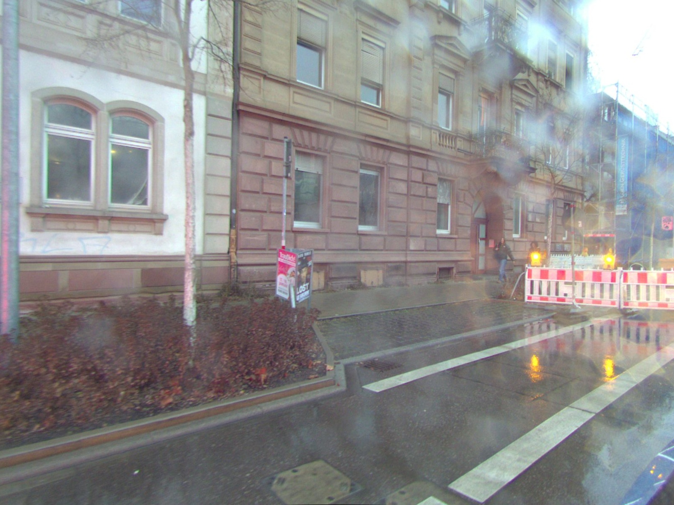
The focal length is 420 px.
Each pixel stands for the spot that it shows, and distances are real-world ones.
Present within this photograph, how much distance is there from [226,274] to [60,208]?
3422 mm

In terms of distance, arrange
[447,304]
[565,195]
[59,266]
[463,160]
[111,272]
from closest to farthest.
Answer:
1. [59,266]
2. [111,272]
3. [447,304]
4. [463,160]
5. [565,195]

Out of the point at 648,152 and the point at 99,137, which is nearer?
the point at 99,137

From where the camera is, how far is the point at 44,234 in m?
7.40

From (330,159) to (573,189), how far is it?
16.4 metres

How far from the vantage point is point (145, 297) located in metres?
8.43

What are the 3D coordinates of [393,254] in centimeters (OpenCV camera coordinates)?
(177, 7, 1310)

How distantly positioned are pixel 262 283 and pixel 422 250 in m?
6.07

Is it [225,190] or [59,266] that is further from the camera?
[225,190]

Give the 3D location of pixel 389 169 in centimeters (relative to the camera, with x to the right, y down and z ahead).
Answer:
(162, -246, 1289)

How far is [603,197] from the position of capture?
81.8 ft

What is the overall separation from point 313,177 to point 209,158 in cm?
301

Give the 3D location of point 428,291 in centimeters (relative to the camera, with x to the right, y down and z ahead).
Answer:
(258, 107, 1185)

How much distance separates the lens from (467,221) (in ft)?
51.0

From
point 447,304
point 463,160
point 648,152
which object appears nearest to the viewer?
point 447,304

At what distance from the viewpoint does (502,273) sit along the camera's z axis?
15521mm

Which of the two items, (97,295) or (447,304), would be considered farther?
(447,304)

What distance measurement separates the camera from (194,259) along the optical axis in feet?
29.9

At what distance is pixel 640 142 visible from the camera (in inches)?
943

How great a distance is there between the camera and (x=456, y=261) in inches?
598

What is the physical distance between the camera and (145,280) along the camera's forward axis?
8426 mm

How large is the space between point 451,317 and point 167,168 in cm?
666

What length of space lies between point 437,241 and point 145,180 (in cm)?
943
